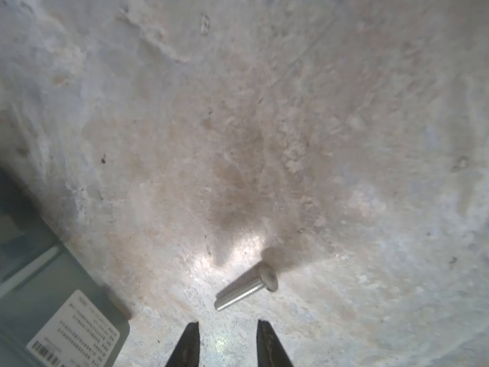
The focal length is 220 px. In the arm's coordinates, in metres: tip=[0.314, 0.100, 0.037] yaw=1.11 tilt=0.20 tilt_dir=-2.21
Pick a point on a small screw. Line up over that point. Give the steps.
Small screw: at (246, 287)
Where the gripper would land: (233, 298)
Error right in the image ≈ 0.005 m
Error up in the image ≈ 0.007 m
Image right, in the arm's axes = (cos(yaw), sin(yaw)) = (cos(1.11), sin(1.11)) = (0.445, 0.896)
Image up, in the arm's axes = (-sin(yaw), cos(yaw)) = (-0.896, 0.445)
Move = error right × image right + error up × image up = 0.005 × (0.445, 0.896) + 0.007 × (-0.896, 0.445) = (-0.004, 0.008) m
Target = tip + move = (0.314, 0.100) + (-0.004, 0.008) = (0.310, 0.108) m
Distance to move = √((-0.004)² + 0.008²) = 0.009 m
Lined up to begin with (within 0.02 m)? 0.009 < 0.02, so yes
